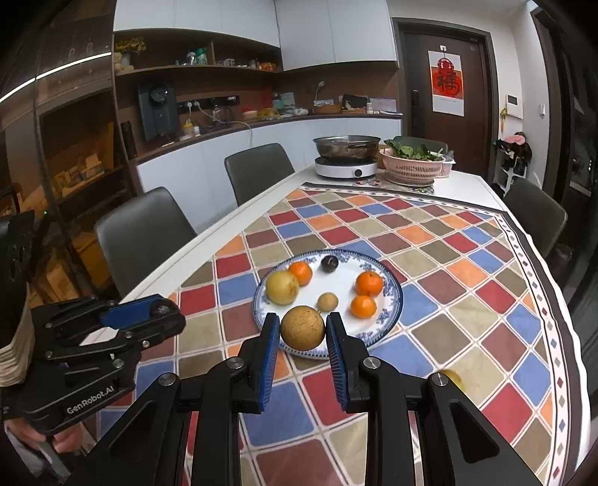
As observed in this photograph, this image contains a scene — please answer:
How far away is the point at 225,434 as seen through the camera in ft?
0.15

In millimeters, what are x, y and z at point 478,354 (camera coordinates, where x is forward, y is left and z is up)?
(216, -230, -126)

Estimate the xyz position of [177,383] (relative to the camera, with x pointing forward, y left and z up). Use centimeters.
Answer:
(6.4, 4.4, -4.4)

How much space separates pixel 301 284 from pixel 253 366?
0.921 ft

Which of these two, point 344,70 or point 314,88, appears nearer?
point 344,70

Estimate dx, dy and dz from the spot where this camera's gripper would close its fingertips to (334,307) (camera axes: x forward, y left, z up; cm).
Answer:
(17.9, -4.2, -3.1)

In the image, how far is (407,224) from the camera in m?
0.50

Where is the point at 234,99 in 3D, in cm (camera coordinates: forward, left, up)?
(154.0, 57.4, 132.4)

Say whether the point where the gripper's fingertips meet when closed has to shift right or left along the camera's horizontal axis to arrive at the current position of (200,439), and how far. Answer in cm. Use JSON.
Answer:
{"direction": "left", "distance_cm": 2.8}

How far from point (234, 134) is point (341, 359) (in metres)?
1.43

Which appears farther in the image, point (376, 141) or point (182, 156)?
point (182, 156)

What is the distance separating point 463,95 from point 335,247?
7.619ft

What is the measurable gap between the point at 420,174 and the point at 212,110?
60.92 inches

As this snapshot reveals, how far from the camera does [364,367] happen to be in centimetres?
7.5

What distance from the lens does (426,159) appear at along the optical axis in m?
0.67

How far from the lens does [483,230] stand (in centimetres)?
45.2

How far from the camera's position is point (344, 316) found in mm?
307

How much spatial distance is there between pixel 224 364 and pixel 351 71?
2.39 m

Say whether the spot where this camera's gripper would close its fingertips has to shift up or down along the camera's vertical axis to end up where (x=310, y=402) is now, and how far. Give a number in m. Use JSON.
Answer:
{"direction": "down", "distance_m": 0.120}

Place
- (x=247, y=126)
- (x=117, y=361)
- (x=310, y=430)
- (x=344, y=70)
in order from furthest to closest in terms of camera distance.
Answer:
(x=344, y=70) > (x=247, y=126) > (x=310, y=430) > (x=117, y=361)

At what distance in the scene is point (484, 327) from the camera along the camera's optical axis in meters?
0.25

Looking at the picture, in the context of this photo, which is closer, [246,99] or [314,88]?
[246,99]

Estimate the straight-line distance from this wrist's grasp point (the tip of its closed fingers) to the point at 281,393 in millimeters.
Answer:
152

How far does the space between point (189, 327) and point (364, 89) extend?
2.27m

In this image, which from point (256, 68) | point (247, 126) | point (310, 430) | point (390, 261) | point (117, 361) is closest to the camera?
point (117, 361)

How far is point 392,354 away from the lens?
249 mm

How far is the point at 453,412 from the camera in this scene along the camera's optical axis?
0.05m
